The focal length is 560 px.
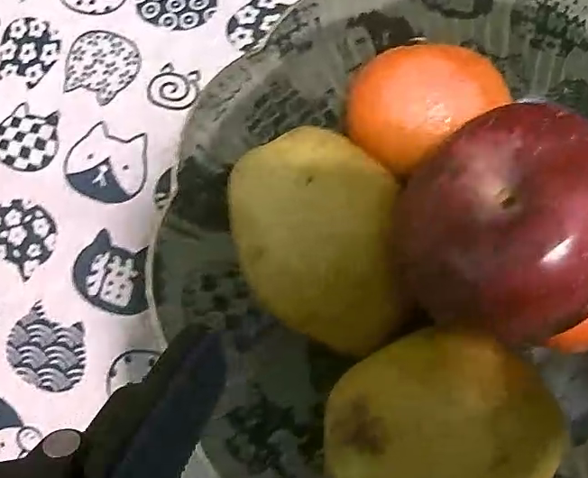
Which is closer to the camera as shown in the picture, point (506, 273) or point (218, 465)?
point (506, 273)

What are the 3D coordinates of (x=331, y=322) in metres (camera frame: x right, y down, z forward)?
(0.011, 0.026, 0.172)

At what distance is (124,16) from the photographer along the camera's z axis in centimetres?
25.5

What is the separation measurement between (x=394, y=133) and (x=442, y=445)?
101 millimetres

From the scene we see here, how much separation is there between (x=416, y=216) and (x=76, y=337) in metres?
0.155

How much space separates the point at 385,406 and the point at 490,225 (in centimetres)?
5.6

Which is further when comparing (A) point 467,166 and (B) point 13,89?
(B) point 13,89

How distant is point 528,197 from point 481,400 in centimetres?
5.8

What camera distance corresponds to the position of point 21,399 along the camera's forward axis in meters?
0.213

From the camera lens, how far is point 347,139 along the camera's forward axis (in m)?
0.195

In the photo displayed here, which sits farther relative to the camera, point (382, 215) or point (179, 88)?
point (179, 88)

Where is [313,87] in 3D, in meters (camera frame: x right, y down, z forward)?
(0.007, -0.066, 0.238)

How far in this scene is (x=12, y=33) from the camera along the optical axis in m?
0.258

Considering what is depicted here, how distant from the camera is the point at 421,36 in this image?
0.781 ft

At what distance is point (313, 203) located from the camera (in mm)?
164

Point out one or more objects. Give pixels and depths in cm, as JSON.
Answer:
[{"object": "red apple", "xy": [517, 224], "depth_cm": 12.8}]

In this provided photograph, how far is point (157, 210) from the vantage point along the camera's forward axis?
23.6 centimetres

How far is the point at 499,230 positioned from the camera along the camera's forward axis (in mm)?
129
